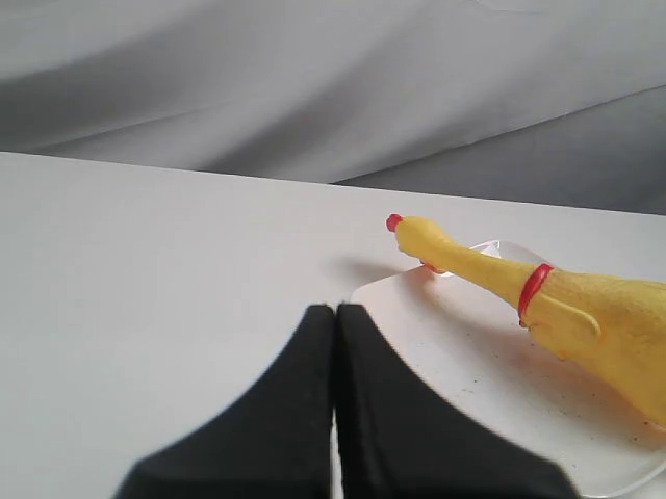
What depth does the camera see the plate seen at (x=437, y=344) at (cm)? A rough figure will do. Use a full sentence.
The plate seen at (x=437, y=344) is at a depth of 36 cm.

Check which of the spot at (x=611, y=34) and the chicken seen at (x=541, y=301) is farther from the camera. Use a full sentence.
From the camera's viewpoint, the farther of the spot at (x=611, y=34) and the chicken seen at (x=541, y=301) is the spot at (x=611, y=34).

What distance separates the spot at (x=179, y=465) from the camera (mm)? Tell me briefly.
The spot at (x=179, y=465) sits 55 mm from the camera.

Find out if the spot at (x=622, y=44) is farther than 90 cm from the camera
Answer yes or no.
No.

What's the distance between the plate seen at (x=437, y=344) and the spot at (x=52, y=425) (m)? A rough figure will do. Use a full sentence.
The plate seen at (x=437, y=344) and the spot at (x=52, y=425) sit about 0.24 m from each other.

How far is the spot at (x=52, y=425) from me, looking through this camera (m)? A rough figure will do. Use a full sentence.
Looking through the camera, the spot at (x=52, y=425) is about 0.27 m away.

